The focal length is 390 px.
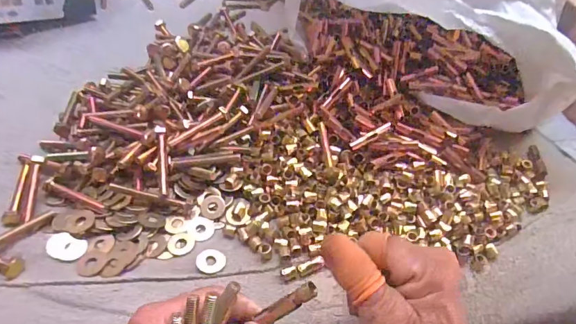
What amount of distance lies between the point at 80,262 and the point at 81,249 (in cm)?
1.1

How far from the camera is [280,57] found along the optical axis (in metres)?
0.423

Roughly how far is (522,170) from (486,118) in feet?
0.208

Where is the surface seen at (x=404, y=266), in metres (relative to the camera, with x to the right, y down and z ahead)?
(0.063, 0.056, 0.208)

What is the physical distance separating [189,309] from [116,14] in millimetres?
503

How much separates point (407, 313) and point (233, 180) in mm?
200

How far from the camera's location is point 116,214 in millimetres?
326

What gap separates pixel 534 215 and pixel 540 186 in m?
0.037

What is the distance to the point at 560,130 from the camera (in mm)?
429

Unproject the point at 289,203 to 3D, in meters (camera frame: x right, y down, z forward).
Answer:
(0.002, 0.036, 0.336)

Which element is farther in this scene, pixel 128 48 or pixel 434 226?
pixel 128 48

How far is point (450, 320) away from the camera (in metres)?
0.197

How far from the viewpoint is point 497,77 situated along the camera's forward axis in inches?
17.11

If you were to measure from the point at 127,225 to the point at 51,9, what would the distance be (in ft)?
1.199

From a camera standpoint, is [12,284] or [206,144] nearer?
[12,284]

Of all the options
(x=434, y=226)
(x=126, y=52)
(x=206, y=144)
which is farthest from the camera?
(x=126, y=52)

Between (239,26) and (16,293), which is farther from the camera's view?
(239,26)

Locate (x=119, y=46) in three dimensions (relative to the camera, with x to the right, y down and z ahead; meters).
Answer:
(-0.223, -0.152, 0.543)

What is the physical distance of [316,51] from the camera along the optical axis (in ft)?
1.460

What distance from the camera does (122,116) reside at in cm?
37.8

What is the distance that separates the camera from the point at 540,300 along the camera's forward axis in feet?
0.980

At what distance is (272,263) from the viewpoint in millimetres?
312

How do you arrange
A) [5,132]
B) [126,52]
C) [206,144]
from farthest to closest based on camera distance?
1. [126,52]
2. [5,132]
3. [206,144]
